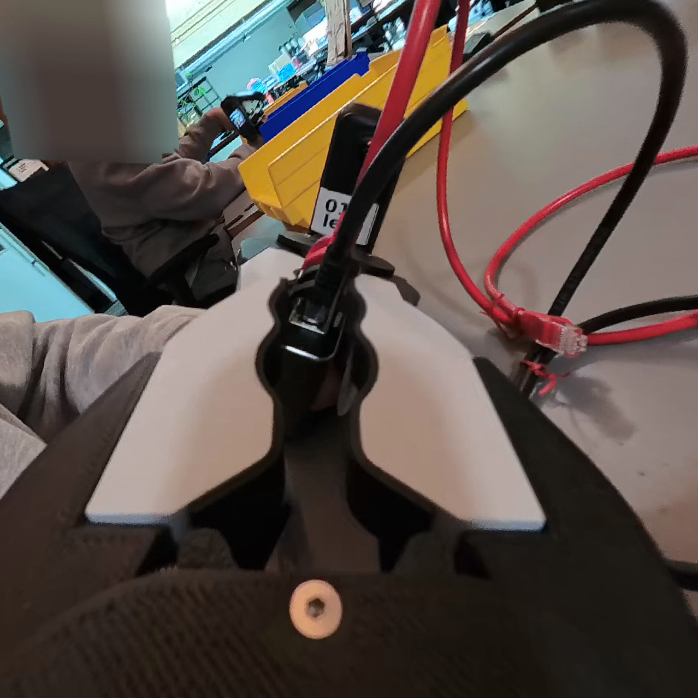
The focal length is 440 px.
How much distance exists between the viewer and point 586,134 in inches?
13.91

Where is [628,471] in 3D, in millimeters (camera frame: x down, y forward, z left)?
(42, 171, -100)

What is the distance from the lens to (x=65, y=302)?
457.1 centimetres

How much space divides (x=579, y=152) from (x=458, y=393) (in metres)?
0.339

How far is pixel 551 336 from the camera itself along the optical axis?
196 mm

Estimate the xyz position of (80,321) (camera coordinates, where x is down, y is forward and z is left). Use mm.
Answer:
(-28, 394, 252)

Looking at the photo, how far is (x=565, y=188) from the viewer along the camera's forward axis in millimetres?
317

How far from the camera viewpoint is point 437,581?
57 millimetres

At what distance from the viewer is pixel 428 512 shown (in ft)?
0.228

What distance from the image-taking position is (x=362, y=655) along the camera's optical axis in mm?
51

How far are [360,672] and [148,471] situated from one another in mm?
41

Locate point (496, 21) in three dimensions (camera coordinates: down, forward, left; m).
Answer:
(-0.674, 0.856, -0.301)

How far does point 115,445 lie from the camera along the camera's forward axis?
0.240 feet

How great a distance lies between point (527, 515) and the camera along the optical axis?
0.230 feet

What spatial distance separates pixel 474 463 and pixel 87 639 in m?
0.057
